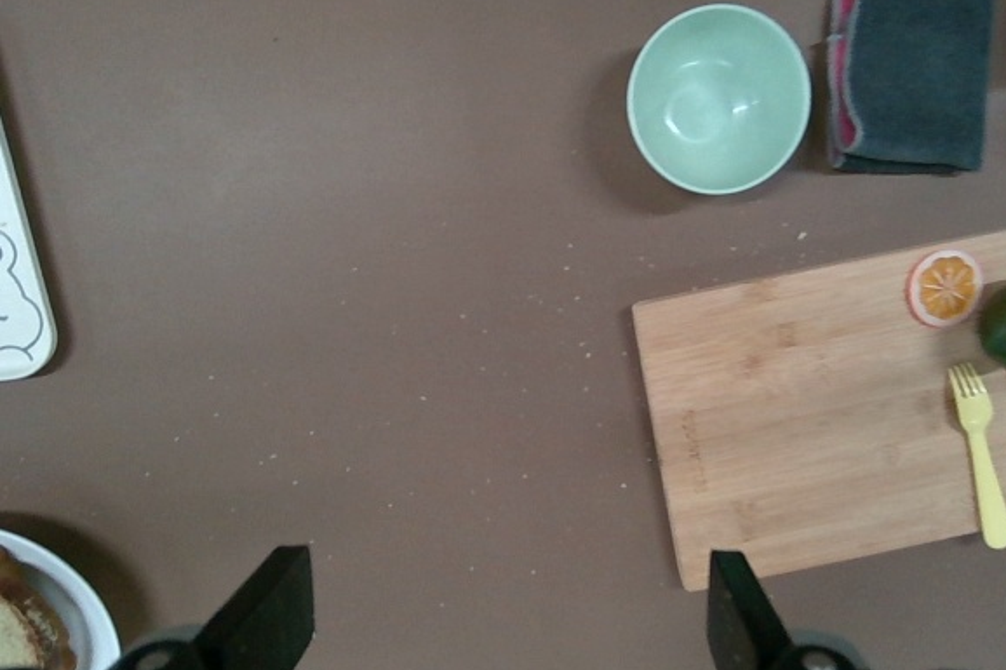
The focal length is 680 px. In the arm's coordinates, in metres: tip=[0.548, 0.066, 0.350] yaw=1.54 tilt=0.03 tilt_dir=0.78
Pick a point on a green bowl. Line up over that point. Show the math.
Green bowl: at (721, 91)
Going straight down, the gripper lands at: (532, 336)
Offset right in the picture ≈ 0.137 m
Offset up in the picture ≈ 0.175 m
Picture right, in the arm's axes = (cos(yaw), sin(yaw)) = (cos(1.54), sin(1.54)) = (0.031, 1.000)
Picture up, in the arm's axes = (-sin(yaw), cos(yaw)) = (-1.000, 0.031)
Move = offset right × picture right + offset up × picture up = 0.137 × (0.031, 1.000) + 0.175 × (-1.000, 0.031) = (-0.171, 0.142) m
New position = tip + move = (0.548, 0.066) + (-0.171, 0.142) = (0.377, 0.208) m
Distance to move = √((-0.171)² + 0.142²) = 0.222 m
Lined up to begin with (within 0.02 m)? 0.222 ≥ 0.02, so no
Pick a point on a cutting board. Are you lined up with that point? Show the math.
Cutting board: at (810, 441)
Going straight down, the gripper lands at: (532, 336)
Offset right in the picture ≈ 0.215 m
Offset up in the picture ≈ -0.084 m
Picture right, in the arm's axes = (cos(yaw), sin(yaw)) = (cos(1.54), sin(1.54)) = (0.031, 1.000)
Picture up, in the arm's axes = (-sin(yaw), cos(yaw)) = (-1.000, 0.031)
Move = offset right × picture right + offset up × picture up = 0.215 × (0.031, 1.000) + (-0.084) × (-1.000, 0.031) = (0.091, 0.212) m
New position = tip + move = (0.548, 0.066) + (0.091, 0.212) = (0.639, 0.278) m
Distance to move = √(0.091² + 0.212²) = 0.231 m
Lined up (within 0.02 m)? 0.231 ≥ 0.02, so no
